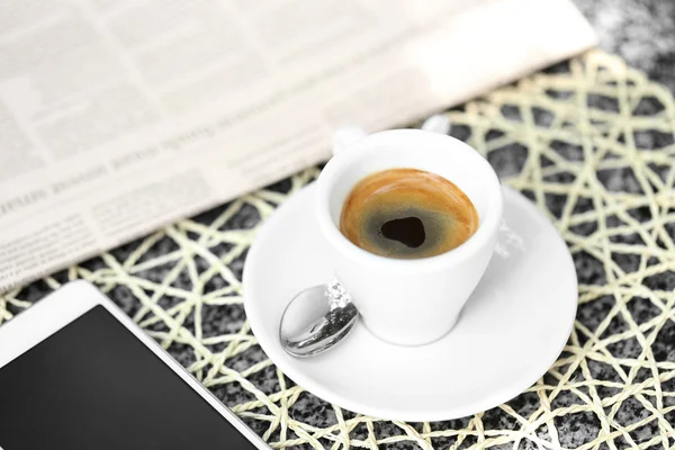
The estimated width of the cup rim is 6.1 centimetres.
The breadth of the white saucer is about 11.8 centimetres.
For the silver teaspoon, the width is 2.2 centimetres.
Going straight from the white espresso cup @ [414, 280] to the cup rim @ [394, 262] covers 0.9 centimetres.
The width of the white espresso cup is 5.8 centimetres.
